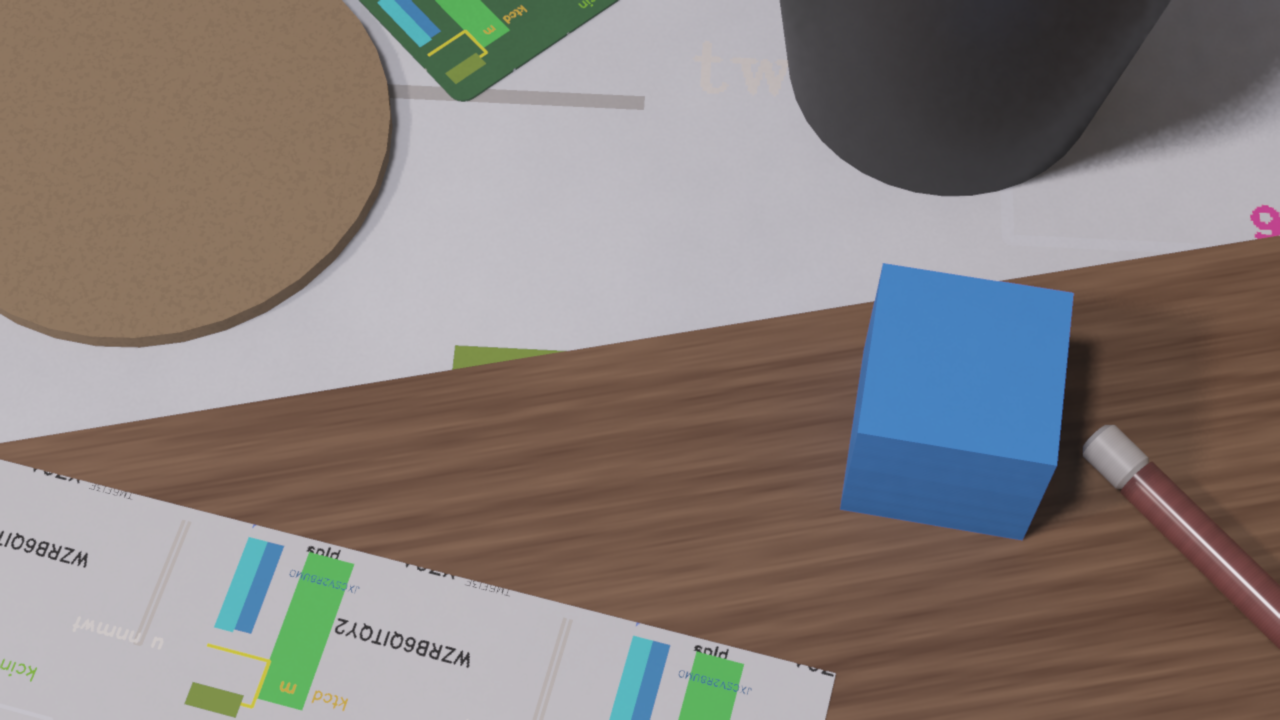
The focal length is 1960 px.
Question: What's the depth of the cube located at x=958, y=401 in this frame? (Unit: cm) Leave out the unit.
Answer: 32.5

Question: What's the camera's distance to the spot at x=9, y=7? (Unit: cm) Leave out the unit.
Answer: 39.9

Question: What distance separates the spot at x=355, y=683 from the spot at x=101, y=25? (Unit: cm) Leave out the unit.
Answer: 14.9

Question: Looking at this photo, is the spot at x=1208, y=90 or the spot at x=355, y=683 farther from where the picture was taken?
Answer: spot at x=1208, y=90

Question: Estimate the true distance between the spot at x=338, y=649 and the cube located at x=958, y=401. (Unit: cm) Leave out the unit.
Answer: 11.5

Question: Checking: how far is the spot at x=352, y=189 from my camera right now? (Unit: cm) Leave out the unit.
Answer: 37.9

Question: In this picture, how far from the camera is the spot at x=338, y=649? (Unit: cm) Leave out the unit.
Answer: 34.0

